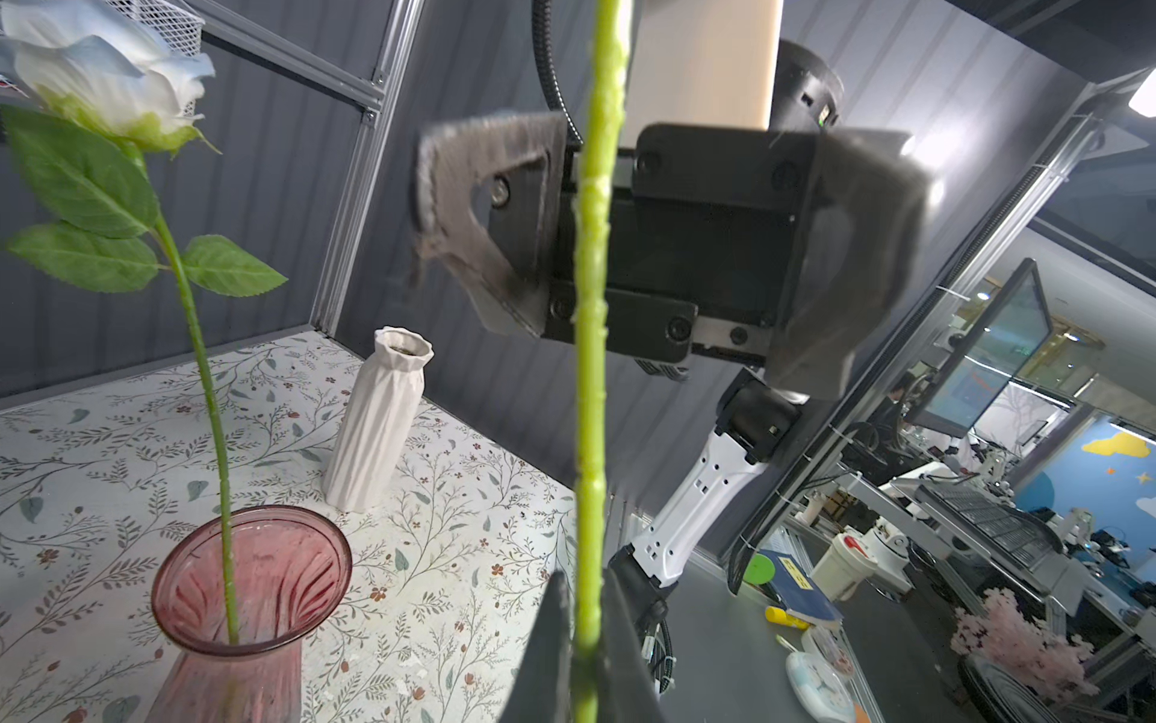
**Question:** Which side of the white ribbed vase do I nudge, left or right, so it ends up farther from the middle of the image?
**Answer:** Right.

**Question:** Would the white ribbed vase get closer to the centre if the camera's view shifted right?
**Answer:** No.

